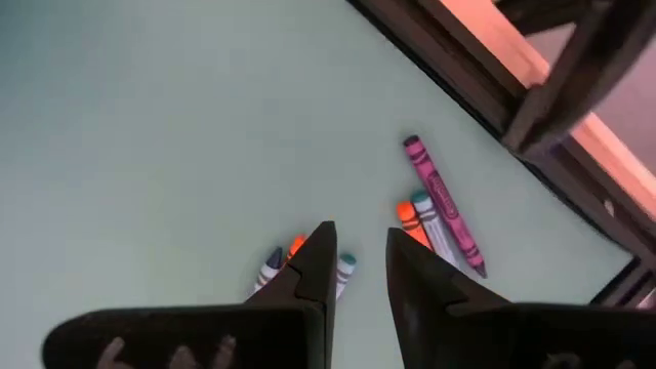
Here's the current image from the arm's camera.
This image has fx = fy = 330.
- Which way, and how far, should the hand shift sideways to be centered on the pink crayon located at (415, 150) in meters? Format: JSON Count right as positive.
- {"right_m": 0.028}
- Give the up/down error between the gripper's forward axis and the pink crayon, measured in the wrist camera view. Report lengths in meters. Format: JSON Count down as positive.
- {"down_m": -0.017}
